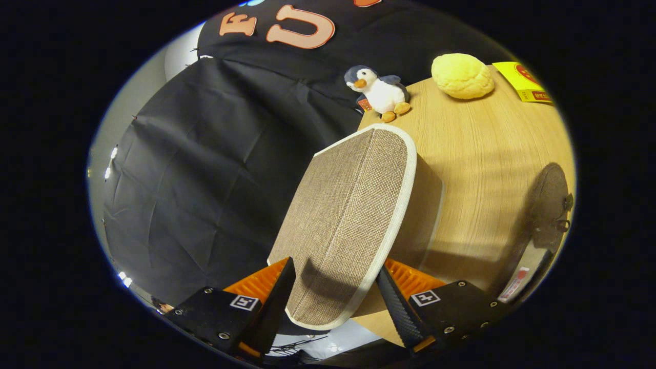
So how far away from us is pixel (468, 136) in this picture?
0.243 m
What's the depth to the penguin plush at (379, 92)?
0.410 m
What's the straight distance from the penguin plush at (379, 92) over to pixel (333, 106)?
0.511 m
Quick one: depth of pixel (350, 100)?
0.818 m
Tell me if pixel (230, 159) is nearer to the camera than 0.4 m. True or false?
False
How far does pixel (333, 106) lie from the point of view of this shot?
0.851 m
